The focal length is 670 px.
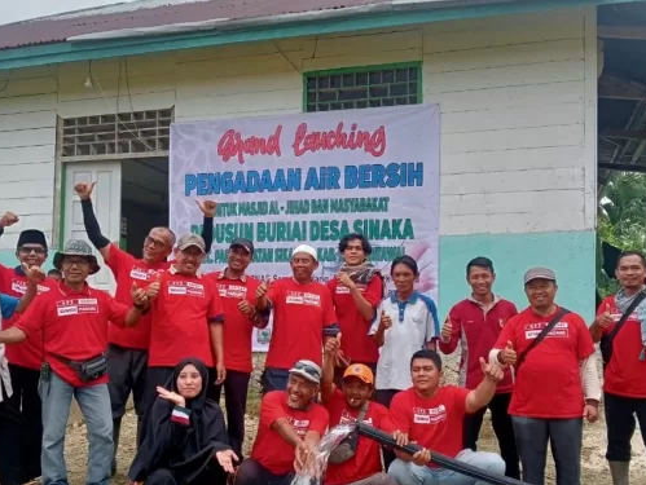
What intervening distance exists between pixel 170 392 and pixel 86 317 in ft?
2.57

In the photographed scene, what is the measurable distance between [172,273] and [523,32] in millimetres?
4110

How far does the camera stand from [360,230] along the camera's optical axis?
21.4ft

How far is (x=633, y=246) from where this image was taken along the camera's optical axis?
16296 millimetres

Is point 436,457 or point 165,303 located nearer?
point 436,457

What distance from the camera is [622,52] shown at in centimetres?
711

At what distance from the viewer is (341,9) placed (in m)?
6.32

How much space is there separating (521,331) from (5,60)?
634 centimetres

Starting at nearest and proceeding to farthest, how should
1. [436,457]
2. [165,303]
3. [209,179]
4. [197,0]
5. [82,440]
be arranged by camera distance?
[436,457]
[165,303]
[82,440]
[209,179]
[197,0]

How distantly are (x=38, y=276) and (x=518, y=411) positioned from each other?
2.99 metres

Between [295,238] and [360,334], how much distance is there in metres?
2.40

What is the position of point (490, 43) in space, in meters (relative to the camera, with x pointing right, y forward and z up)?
(1.57, 6.51, 1.87)

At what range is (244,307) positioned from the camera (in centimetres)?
428

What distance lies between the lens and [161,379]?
412cm

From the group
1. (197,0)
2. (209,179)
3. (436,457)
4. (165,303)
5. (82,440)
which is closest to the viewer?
(436,457)

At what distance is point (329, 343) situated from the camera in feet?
12.5

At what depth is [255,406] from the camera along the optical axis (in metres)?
6.82

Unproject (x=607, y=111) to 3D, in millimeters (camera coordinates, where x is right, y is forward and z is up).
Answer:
(3555, 8578, 1621)

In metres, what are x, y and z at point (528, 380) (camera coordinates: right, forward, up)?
(1.18, 3.81, -0.79)

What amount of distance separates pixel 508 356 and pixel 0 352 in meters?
2.97

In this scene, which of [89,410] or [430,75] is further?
[430,75]

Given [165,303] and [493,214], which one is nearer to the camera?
[165,303]

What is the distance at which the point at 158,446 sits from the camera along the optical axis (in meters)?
3.55
